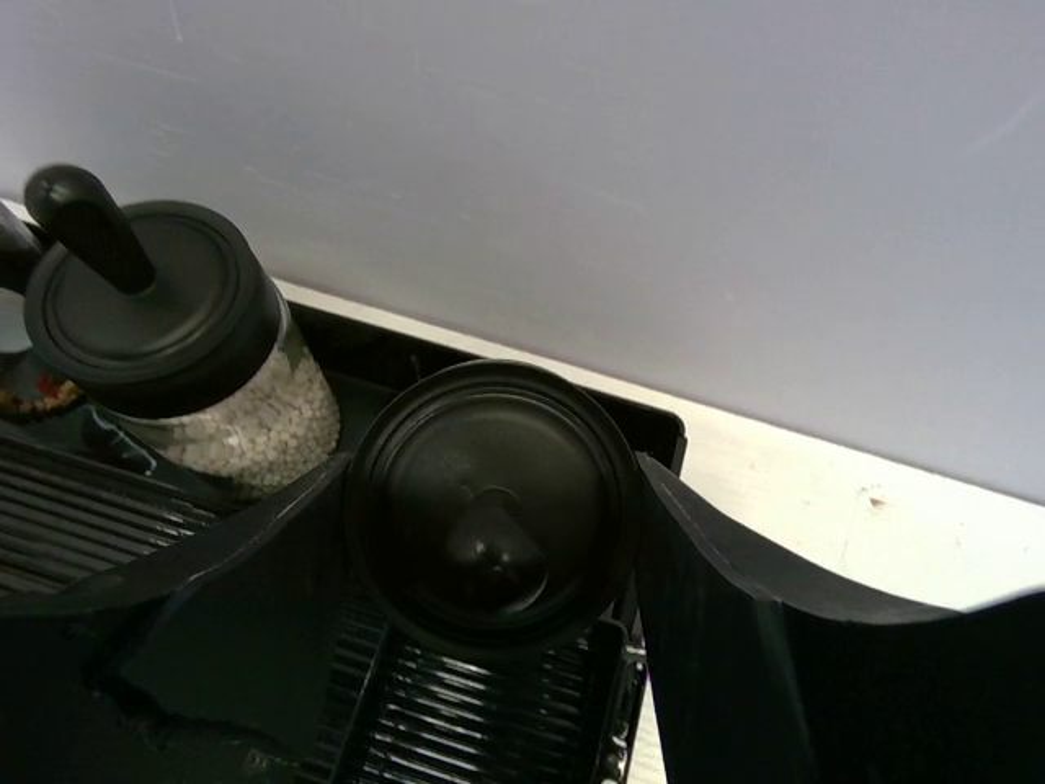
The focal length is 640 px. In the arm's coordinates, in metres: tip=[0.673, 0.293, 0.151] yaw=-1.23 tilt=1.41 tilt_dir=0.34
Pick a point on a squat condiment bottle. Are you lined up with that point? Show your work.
Squat condiment bottle: pixel (490, 507)
Spot straight below the gripper: (495, 473)
Error right in the picture ≈ 0.000 m
Error up in the picture ≈ -0.019 m
Picture right, in the arm's axes = (cos(yaw), sin(yaw)) = (cos(-1.23), sin(-1.23)) = (0.334, -0.942)
Picture up, in the arm's axes = (-sin(yaw), cos(yaw)) = (0.942, 0.334)
Move = error right * picture right + error up * picture up = 0.000 * (0.334, -0.942) + (-0.019) * (0.942, 0.334) = (-0.018, -0.006) m
New position = tip + move = (0.673, 0.293) + (-0.018, -0.006) = (0.655, 0.287) m
Distance to move = sqrt((-0.018)^2 + (-0.006)^2) = 0.019 m
Lined up (within 0.02 m)? 0.019 < 0.02, so yes
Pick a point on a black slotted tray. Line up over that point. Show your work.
Black slotted tray: pixel (474, 727)
Spot straight below the gripper: (495, 473)
Error right in the picture ≈ -0.007 m
Error up in the picture ≈ -0.049 m
Picture right, in the arm's axes = (cos(yaw), sin(yaw)) = (cos(-1.23), sin(-1.23)) = (0.334, -0.942)
Picture up, in the arm's axes = (-sin(yaw), cos(yaw)) = (0.942, 0.334)
Move = error right * picture right + error up * picture up = -0.007 * (0.334, -0.942) + (-0.049) * (0.942, 0.334) = (-0.048, -0.010) m
New position = tip + move = (0.673, 0.293) + (-0.048, -0.010) = (0.625, 0.283) m
Distance to move = sqrt((-0.048)^2 + (-0.010)^2) = 0.049 m
Lined up before the move (within 0.02 m)? 0.049 >= 0.02, so no
